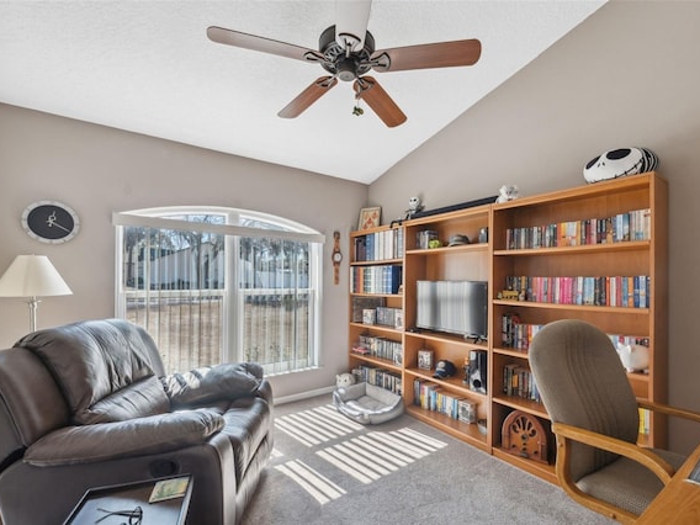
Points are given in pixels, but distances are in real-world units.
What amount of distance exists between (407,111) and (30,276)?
9.65 feet

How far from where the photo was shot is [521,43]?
2.47m

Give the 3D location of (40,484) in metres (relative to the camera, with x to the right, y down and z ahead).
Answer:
(-1.18, 0.85, 1.36)

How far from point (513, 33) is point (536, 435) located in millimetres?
2783

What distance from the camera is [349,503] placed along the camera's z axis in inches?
80.1

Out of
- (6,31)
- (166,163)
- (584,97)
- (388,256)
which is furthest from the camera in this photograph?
(388,256)

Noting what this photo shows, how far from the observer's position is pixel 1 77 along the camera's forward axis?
220cm

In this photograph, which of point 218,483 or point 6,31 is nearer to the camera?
point 218,483

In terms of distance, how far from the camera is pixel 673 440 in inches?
77.6

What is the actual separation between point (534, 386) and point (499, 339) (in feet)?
1.29

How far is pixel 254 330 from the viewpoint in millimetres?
3539

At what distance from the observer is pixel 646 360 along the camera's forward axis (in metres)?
1.95

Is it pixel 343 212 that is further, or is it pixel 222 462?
pixel 343 212

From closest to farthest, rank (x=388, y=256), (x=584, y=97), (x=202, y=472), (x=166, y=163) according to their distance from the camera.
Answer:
(x=202, y=472) < (x=584, y=97) < (x=166, y=163) < (x=388, y=256)

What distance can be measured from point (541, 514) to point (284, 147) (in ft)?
10.9

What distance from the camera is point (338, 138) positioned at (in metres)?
3.25

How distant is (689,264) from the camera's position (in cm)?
195

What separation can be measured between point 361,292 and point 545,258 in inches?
77.4

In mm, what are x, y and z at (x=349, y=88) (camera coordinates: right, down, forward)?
(0, -1297, 2571)

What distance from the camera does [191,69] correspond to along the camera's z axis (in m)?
2.27

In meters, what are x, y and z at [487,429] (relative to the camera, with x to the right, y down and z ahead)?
(1.06, 1.28, 2.63)

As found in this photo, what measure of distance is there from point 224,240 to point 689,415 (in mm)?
3431

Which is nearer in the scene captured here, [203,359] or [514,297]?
[514,297]
